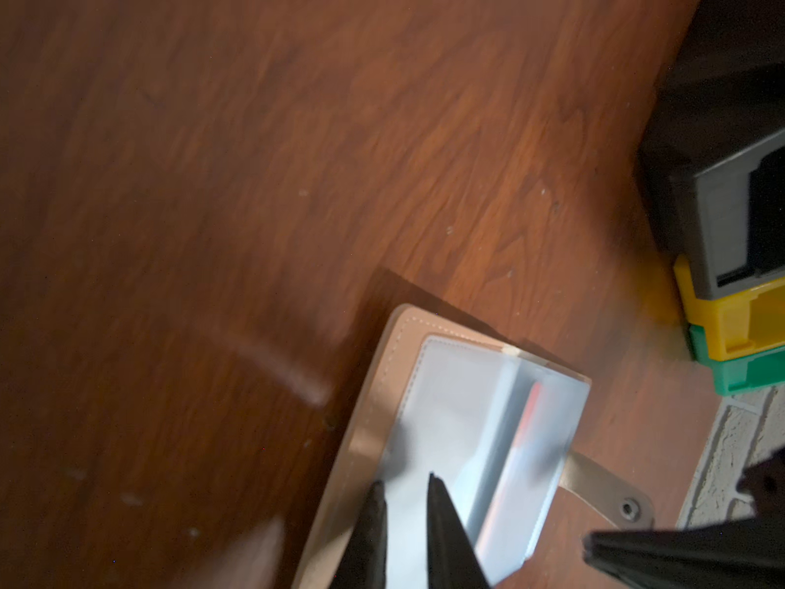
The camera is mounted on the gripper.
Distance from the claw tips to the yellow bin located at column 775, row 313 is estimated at 34.9 cm.
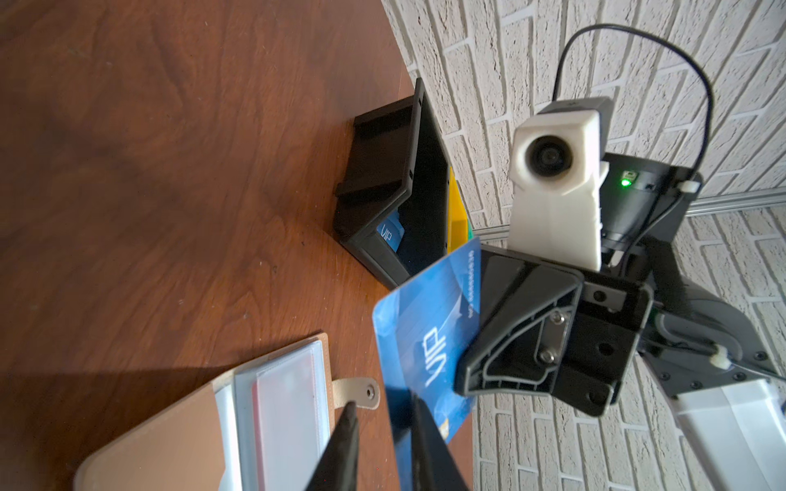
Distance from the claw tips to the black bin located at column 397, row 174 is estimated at 17.9 cm.
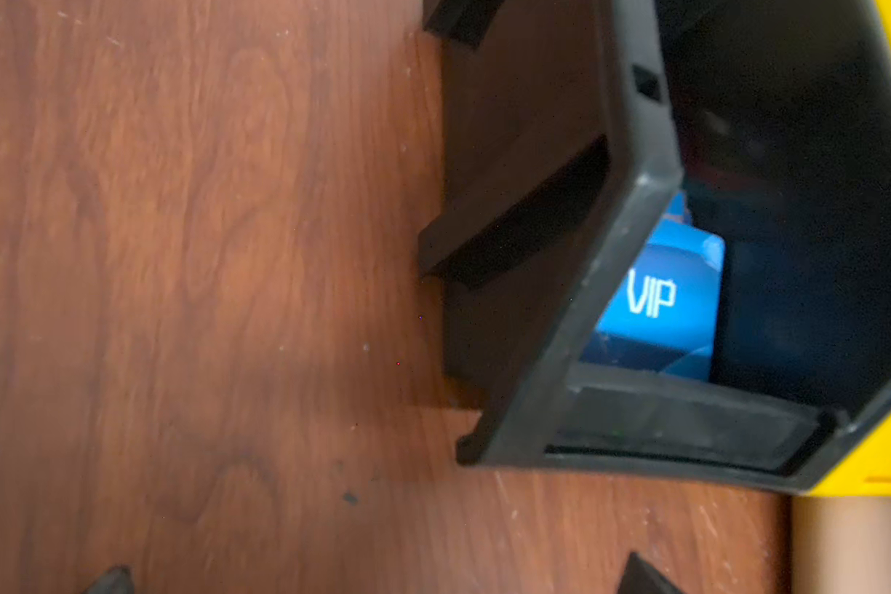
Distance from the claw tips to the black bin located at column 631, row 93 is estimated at 9.5 cm.
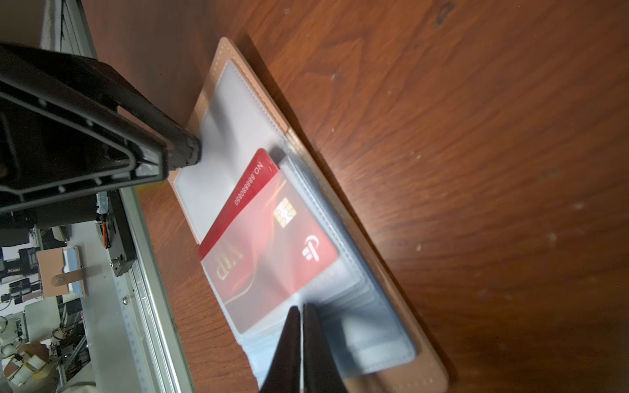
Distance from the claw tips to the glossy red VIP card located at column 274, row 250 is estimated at 3.2 cm.
